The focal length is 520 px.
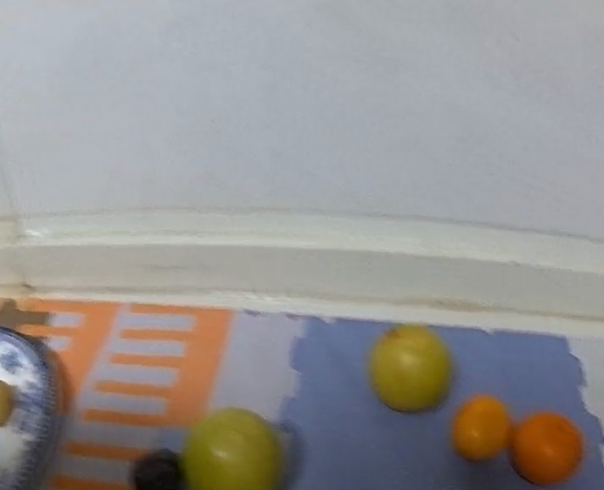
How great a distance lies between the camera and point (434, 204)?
14.10 inches

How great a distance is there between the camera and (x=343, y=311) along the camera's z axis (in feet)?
1.194

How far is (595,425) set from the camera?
27.2 centimetres

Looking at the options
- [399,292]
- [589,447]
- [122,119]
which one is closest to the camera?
[589,447]

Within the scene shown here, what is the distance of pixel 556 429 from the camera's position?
0.759 ft

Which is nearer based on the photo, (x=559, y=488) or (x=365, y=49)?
(x=559, y=488)

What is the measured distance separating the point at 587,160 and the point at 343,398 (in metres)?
0.235

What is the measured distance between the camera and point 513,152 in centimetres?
33.1

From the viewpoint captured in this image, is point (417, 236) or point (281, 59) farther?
point (417, 236)

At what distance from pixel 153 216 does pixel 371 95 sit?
17.9 cm

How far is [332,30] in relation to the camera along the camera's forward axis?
0.306m

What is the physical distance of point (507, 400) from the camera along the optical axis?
0.292m

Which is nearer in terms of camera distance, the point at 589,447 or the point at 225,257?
the point at 589,447

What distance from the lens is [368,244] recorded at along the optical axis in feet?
1.205

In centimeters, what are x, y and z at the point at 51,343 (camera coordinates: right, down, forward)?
(-18.0, 6.3, 33.9)

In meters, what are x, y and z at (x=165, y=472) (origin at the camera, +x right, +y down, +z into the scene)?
(-0.066, 0.106, 0.226)

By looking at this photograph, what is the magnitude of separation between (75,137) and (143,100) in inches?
2.44

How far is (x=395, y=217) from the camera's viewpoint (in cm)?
36.6

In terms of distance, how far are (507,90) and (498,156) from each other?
0.047m

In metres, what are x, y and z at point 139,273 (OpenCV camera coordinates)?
(-0.125, 0.019, 0.391)

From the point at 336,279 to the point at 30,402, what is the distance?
0.735 feet

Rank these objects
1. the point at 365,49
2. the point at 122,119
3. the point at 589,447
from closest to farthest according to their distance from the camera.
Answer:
1. the point at 589,447
2. the point at 365,49
3. the point at 122,119
